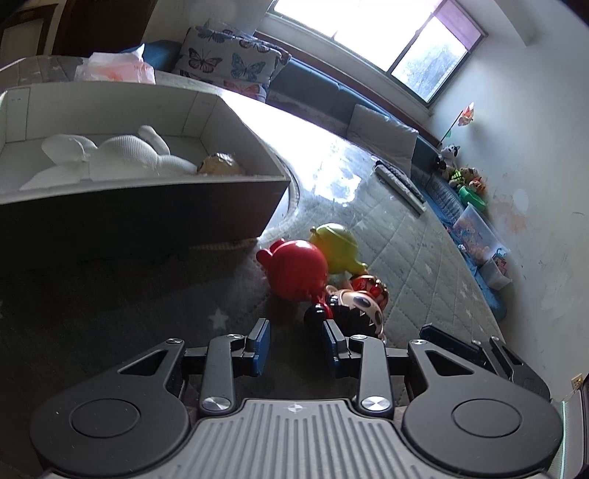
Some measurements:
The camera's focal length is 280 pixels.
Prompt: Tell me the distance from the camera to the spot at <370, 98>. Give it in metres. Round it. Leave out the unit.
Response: 2.1

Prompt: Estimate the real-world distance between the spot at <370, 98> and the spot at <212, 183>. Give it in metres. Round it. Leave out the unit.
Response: 2.5

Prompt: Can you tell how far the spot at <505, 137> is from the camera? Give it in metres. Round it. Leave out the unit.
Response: 1.6

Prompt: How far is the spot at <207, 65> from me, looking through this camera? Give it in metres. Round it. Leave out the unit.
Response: 1.2

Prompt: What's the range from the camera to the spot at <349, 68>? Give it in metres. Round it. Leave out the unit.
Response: 2.1

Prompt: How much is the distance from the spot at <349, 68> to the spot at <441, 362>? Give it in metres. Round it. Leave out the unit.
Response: 2.7

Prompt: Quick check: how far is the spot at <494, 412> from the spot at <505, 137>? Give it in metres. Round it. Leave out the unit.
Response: 2.6

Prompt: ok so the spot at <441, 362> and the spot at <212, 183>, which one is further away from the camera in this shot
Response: spot at <212, 183>

